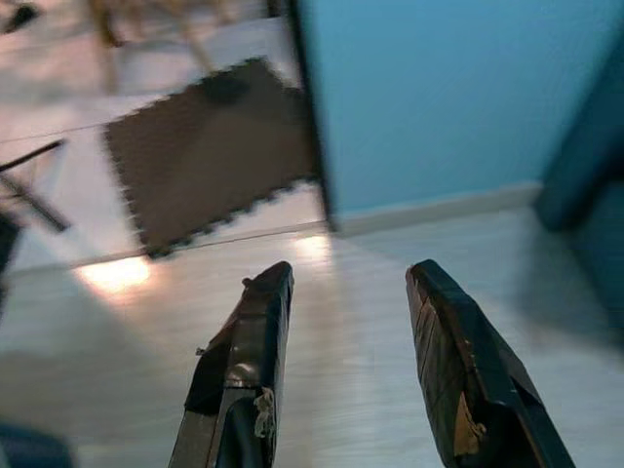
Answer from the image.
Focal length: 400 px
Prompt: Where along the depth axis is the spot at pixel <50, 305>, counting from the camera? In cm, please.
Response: 88.3 cm.

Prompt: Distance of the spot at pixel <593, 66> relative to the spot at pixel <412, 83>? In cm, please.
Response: 27.1 cm.

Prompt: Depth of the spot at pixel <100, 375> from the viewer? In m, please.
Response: 0.794 m.

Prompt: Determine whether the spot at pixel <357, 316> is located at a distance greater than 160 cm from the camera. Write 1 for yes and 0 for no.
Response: 0

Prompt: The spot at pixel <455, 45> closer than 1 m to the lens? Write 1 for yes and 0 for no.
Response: 1

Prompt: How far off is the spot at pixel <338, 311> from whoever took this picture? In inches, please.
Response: 31.4 in.

